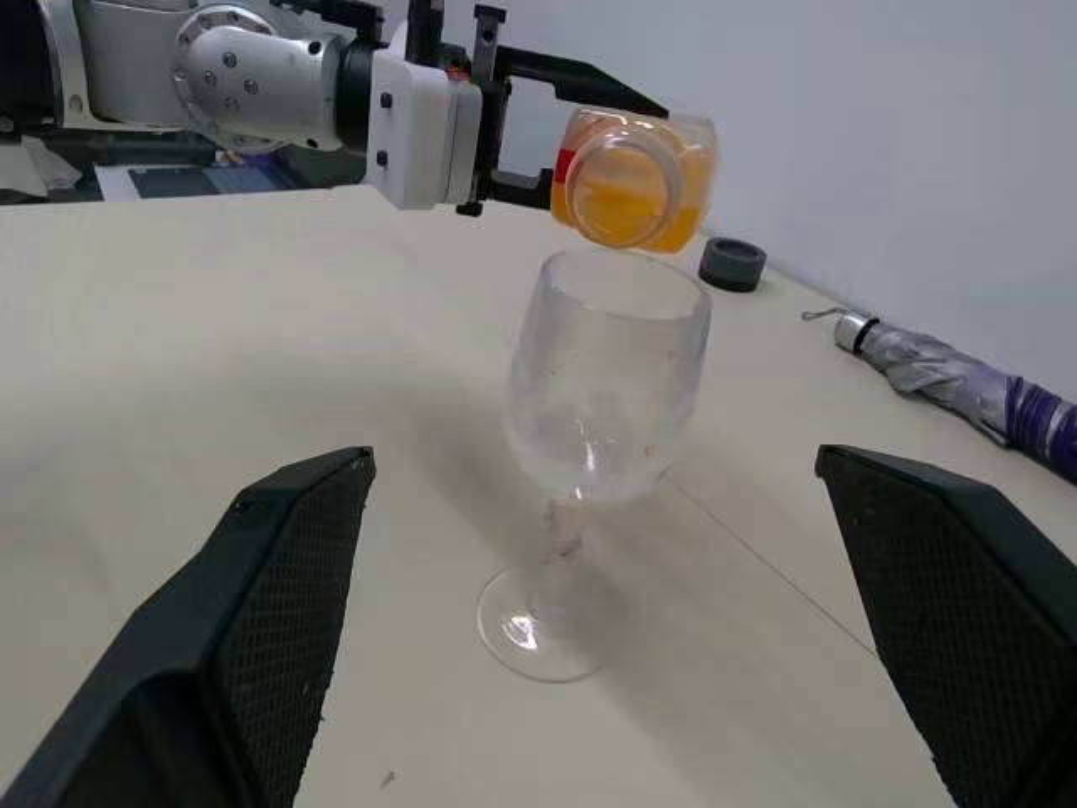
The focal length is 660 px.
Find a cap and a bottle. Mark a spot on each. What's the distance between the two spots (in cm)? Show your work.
Cap: pixel (731, 265), depth: about 67.4 cm
Bottle: pixel (633, 175), depth: about 24.6 cm
Gap across the image: about 17.5 cm
Depth gap = 67.4 - 24.6 = 42.8 cm
Straight-line distance = sqrt(gap across the image^2 + depth gap^2) = sqrt(17.5^2 + 42.8^2) = 46.2 cm
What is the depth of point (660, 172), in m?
0.24
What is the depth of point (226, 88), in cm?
27.9
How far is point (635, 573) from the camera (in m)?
0.35
